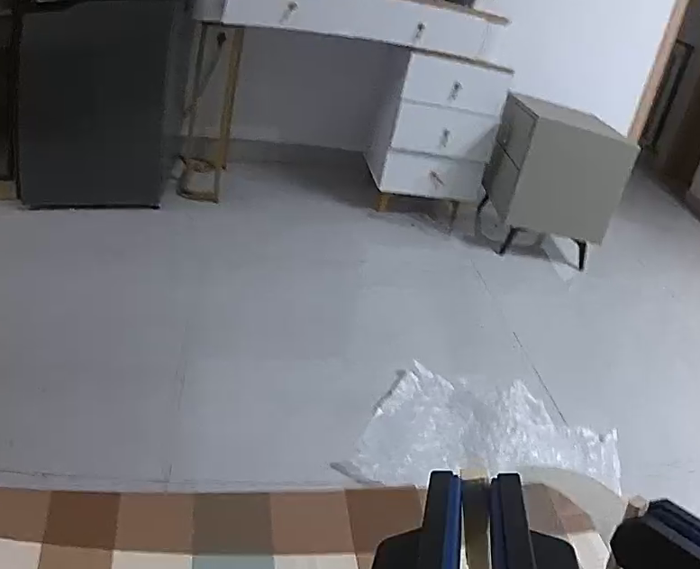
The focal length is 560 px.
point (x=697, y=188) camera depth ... 115.0 in
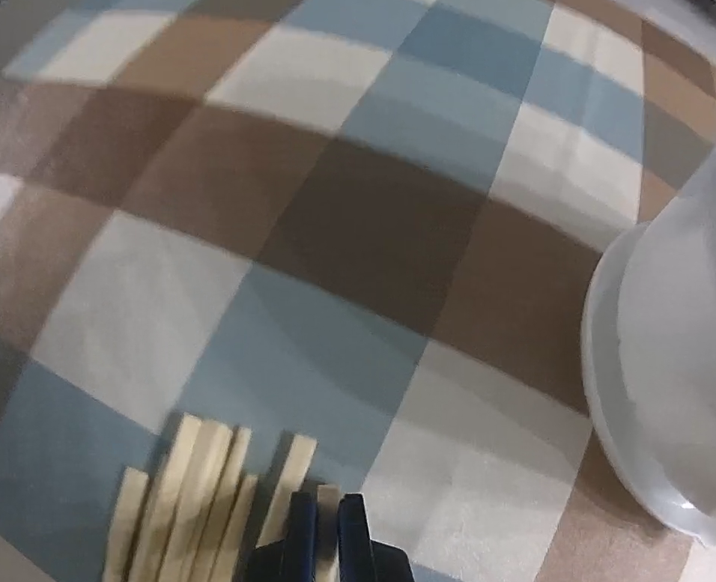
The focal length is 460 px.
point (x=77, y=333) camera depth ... 5.4 in
